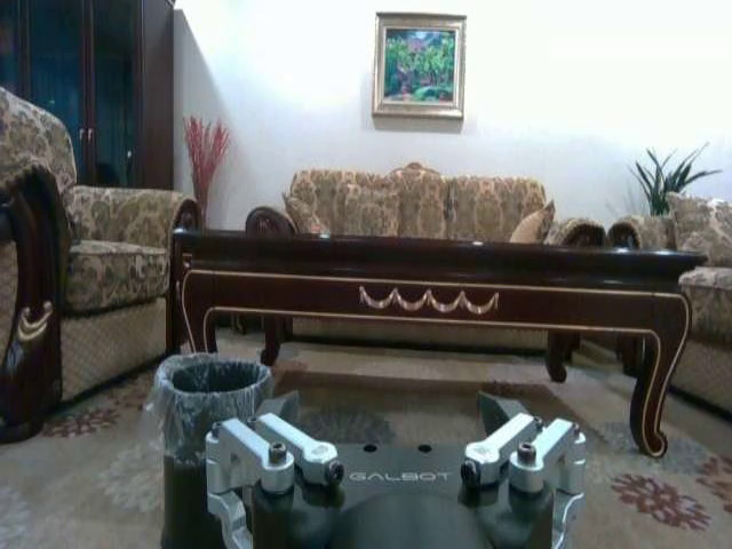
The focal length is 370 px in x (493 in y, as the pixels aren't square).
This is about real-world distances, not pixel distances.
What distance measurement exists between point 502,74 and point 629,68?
100.3 cm

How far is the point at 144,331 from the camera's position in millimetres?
1639

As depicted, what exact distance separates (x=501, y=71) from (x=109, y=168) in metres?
3.247

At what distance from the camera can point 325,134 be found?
3166mm

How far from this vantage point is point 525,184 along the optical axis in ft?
9.247

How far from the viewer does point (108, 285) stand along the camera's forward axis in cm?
133.8

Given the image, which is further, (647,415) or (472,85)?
(472,85)

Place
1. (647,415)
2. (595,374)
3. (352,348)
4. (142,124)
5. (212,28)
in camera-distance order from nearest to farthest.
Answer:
(647,415)
(595,374)
(352,348)
(142,124)
(212,28)

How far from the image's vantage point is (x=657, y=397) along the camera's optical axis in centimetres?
115.6

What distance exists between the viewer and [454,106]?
3.088 meters

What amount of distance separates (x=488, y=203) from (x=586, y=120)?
105.9 centimetres

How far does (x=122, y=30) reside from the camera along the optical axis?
284.6 cm

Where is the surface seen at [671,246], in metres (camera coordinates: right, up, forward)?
(1.474, 0.116, 1.821)

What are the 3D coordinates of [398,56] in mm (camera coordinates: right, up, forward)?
(217, 1397, 3105)

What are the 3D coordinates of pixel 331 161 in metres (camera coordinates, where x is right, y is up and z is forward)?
(-0.356, 0.750, 3.172)

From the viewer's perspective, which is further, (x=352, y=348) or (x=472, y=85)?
(x=472, y=85)

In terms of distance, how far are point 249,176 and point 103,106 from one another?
1168 millimetres

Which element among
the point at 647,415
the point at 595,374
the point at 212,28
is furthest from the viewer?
the point at 212,28

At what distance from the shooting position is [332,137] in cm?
316.4

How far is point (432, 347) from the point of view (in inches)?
91.29

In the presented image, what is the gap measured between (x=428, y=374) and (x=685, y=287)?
113.8 centimetres

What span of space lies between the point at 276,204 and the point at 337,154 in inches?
24.19

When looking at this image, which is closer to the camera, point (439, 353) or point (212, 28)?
point (439, 353)
